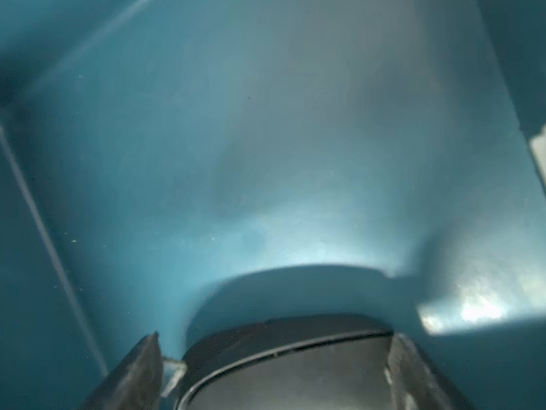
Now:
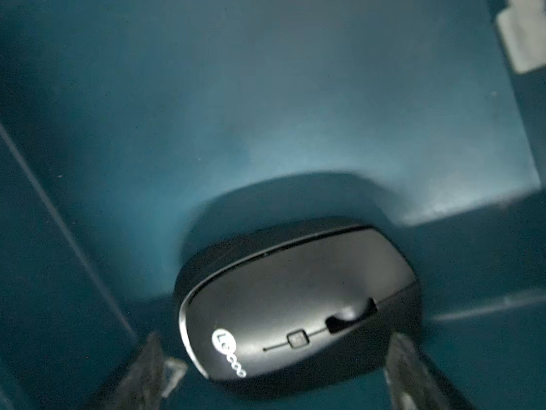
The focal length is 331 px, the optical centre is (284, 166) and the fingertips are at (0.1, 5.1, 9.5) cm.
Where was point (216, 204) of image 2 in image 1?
[227, 286]
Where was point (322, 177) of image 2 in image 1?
[340, 270]
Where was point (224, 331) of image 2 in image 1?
out of view
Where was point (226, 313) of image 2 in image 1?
out of view
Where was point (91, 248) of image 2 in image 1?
[96, 318]
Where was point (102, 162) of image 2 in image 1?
[121, 234]
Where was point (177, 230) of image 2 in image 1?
[184, 309]
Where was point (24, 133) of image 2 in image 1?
[47, 196]
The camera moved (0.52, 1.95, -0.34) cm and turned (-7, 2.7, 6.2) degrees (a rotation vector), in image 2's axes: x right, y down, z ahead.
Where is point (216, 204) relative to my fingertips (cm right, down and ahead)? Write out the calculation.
Match in image 1: (227, 286)
Lens distortion: small, but non-square pixels can throw off triangulation
Depth ≈ 13.9 cm
Right of the camera = (x − centre x) × depth ÷ focal length = (216 − 284) × 13.9 ÷ 331 = -2.9 cm
Down from the camera = (y − centre y) × depth ÷ focal length = (204 − 166) × 13.9 ÷ 331 = 1.6 cm
Offset = (right, down, depth) − fingertips = (-2.9, 1.6, 13.9) − (0.1, 5.1, 9.5) = (-3.0, -3.5, 4.4) cm
Between the fingers? no
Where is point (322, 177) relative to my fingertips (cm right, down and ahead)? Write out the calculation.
Match in image 1: (340, 270)
Lens distortion: small, but non-square pixels can throw off triangulation
Depth ≈ 12.4 cm
Right of the camera = (x − centre x) × depth ÷ focal length = (322 − 284) × 12.4 ÷ 331 = 1.4 cm
Down from the camera = (y − centre y) × depth ÷ focal length = (177 − 166) × 12.4 ÷ 331 = 0.4 cm
Offset = (right, down, depth) − fingertips = (1.4, 0.4, 12.4) − (0.1, 5.1, 9.5) = (1.3, -4.7, 2.9) cm
Between the fingers? no
